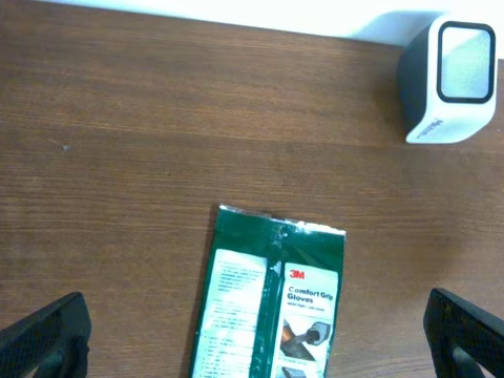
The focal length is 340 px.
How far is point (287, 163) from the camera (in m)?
0.38
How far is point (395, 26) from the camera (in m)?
0.42
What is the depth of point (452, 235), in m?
0.40
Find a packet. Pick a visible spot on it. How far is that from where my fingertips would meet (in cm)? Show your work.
Where the fingertips would meet: pixel (256, 310), depth ≈ 9.5 cm
Packet: pixel (273, 279), depth ≈ 34.1 cm
Forward = object depth - fingertip depth = 34.1 - 9.5 = 24.6 cm
Right of the fingertips ≈ 1.5 cm
Down from the fingertips ≈ 5.6 cm
Straight-line distance = sqrt(forward^2 + right^2 + down^2) = sqrt(24.6^2 + 1.5^2 + 5.6^2) = 25.3 cm
